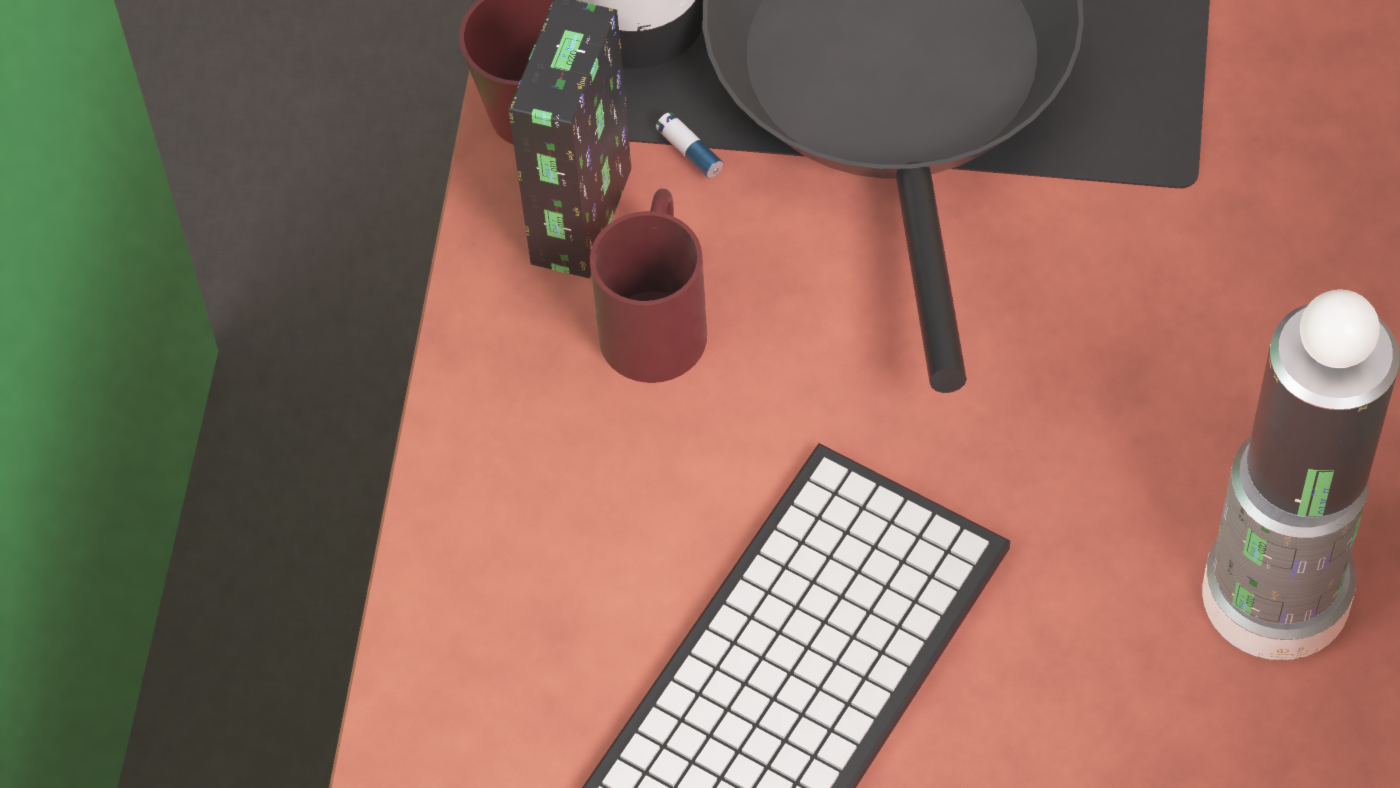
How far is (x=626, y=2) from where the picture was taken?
210.9cm

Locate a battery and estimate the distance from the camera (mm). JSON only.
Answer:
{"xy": [689, 145], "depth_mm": 2119}

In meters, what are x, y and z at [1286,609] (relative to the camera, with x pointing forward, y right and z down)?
(1.890, 0.328, 0.121)

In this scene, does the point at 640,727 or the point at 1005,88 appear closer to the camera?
the point at 640,727

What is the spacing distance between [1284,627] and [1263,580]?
0.174 feet

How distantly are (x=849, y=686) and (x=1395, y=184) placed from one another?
0.49 metres

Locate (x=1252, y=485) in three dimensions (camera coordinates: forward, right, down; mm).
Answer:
(1832, 300, 50)

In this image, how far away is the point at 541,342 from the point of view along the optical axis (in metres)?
2.07

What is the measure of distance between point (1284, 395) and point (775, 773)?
372 millimetres

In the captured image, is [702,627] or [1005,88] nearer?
[702,627]

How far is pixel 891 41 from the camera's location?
7.110 ft

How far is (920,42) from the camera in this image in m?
2.17

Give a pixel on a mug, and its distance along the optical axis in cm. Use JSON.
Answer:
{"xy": [649, 273], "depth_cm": 206.0}

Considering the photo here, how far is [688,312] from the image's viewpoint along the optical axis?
200.0 centimetres

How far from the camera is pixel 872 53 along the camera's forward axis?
2.16 m

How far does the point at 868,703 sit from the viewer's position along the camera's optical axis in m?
1.91

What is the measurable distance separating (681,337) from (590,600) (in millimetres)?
168

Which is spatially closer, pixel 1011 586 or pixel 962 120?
pixel 1011 586

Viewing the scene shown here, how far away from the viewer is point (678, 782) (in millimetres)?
1896
